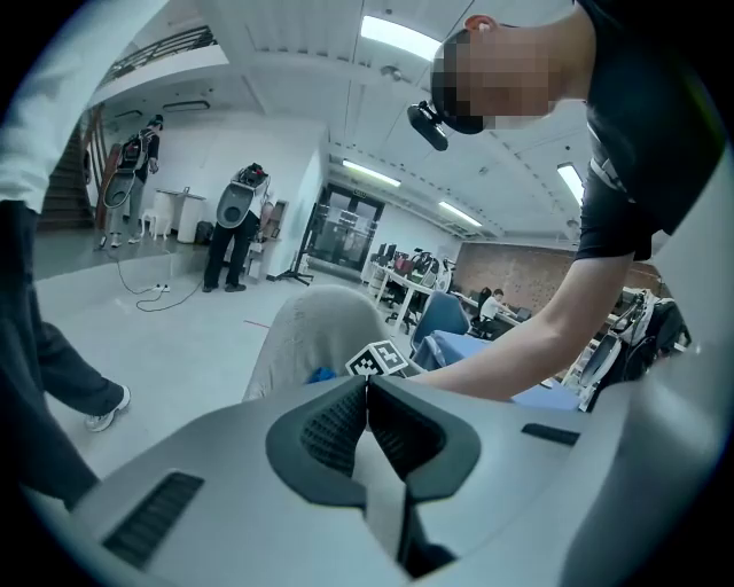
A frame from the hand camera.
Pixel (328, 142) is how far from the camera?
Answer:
The camera sees pixel (328, 142) at a depth of 289.4 cm.
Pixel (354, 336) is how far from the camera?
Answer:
The camera sees pixel (354, 336) at a depth of 42.0 cm.
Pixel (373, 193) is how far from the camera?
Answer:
The camera sees pixel (373, 193) at a depth of 427.7 cm.
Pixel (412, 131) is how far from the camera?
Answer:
The camera sees pixel (412, 131) at a depth of 204.5 cm.
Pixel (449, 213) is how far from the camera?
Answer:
The camera sees pixel (449, 213) at a depth of 434.0 cm.
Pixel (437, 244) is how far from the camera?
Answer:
The camera sees pixel (437, 244) at a depth of 486.6 cm.
